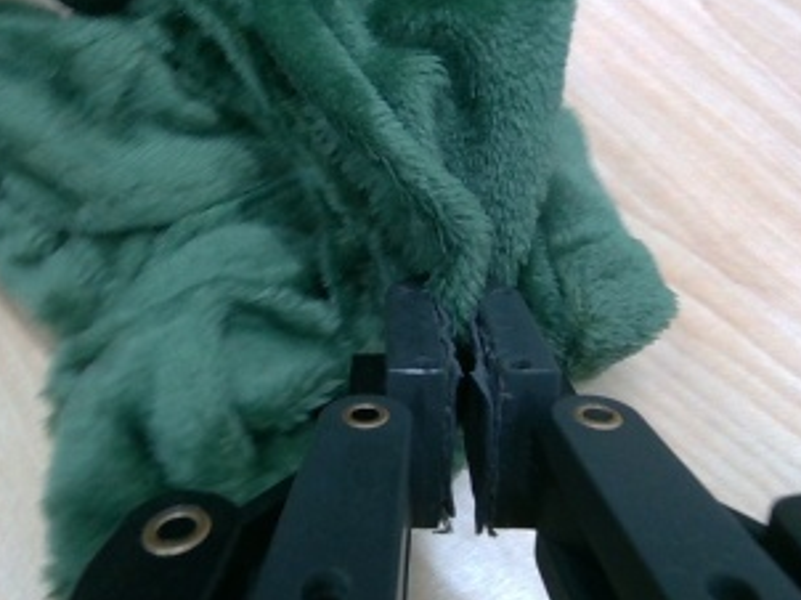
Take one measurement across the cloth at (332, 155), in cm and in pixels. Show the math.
Actual size: about 11.5 cm
Edges: (3, 287), (567, 61)
Size in pixels = sqrt((567 - 3)^2 + (287 - 61)^2) = 608 px
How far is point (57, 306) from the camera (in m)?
0.101
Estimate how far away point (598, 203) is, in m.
0.121
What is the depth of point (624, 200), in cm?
16.6
